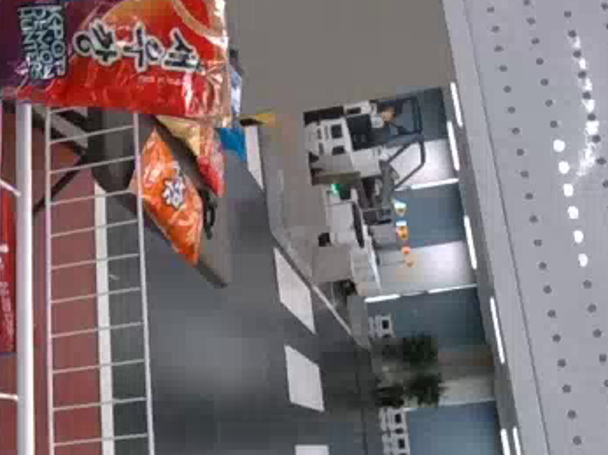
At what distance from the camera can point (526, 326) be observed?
1.454 feet

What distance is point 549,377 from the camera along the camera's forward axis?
1.418 feet

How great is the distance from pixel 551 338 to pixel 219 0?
347 mm

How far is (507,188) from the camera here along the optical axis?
47.2cm

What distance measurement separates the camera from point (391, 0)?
2.043m

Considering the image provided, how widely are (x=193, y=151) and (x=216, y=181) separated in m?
0.159

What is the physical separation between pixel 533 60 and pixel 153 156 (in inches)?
35.54

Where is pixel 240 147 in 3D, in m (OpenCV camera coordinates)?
(-0.183, -0.227, 2.003)

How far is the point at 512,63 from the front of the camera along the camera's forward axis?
1.634 ft

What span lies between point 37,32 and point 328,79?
194.2 cm

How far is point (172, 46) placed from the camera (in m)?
0.507

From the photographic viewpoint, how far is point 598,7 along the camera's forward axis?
50.1 cm

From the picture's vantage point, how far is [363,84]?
2.396 meters

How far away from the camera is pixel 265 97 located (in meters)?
2.443

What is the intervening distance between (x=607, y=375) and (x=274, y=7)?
1.810 m

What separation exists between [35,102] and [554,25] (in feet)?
1.229

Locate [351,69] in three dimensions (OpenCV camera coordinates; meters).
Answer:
(0.152, -0.518, 2.317)

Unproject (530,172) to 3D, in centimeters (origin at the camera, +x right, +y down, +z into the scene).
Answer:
(15.1, -3.6, 47.2)
